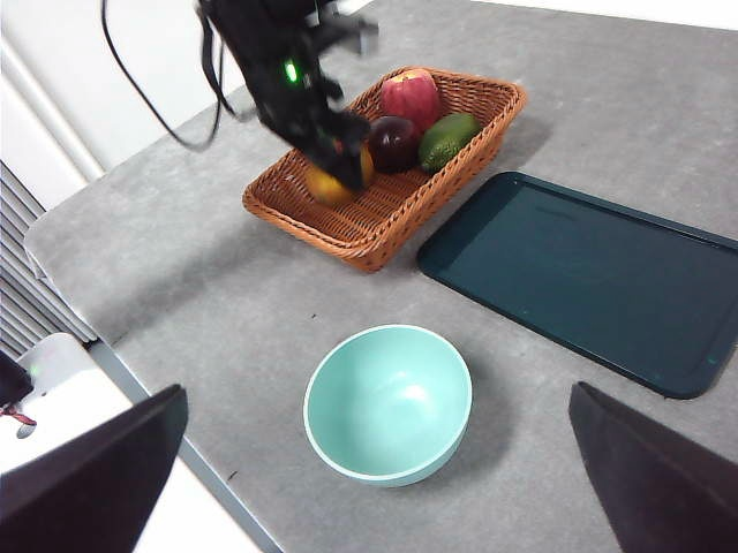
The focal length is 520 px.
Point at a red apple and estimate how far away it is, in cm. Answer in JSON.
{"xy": [409, 96], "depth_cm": 58.7}
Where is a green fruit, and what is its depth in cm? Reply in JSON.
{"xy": [444, 137], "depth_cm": 53.8}
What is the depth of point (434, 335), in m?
0.386
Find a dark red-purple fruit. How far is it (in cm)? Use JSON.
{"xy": [396, 139], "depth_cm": 55.9}
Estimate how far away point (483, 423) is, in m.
0.392
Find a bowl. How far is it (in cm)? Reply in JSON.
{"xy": [388, 402], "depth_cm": 41.3}
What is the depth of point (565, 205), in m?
0.515
